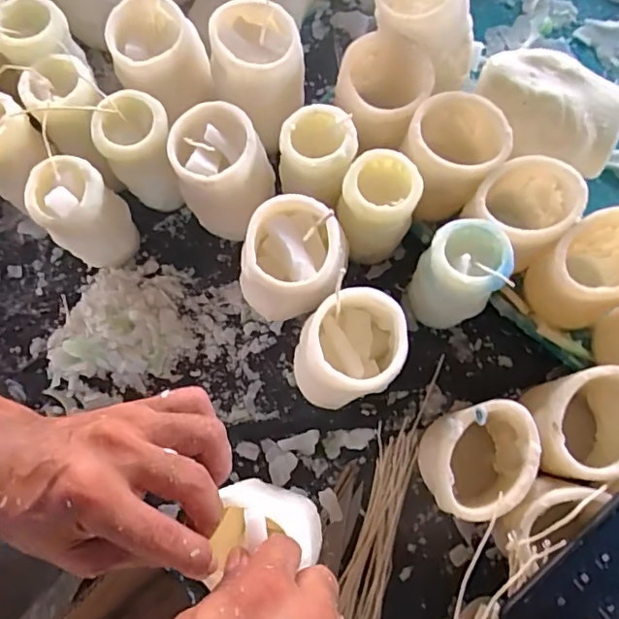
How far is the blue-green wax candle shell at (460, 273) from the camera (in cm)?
39.2
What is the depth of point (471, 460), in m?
0.345
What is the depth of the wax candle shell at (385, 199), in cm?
40.0
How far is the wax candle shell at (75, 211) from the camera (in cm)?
41.0
